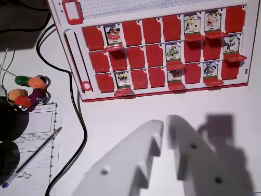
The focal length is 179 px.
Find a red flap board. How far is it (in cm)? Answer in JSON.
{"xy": [85, 56], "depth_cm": 30.6}
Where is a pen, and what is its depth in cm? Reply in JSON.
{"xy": [30, 157], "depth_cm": 33.4}
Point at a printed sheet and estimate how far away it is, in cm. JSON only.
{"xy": [38, 121], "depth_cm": 35.3}
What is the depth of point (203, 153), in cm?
7.3
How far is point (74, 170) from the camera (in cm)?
31.9
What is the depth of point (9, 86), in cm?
38.2
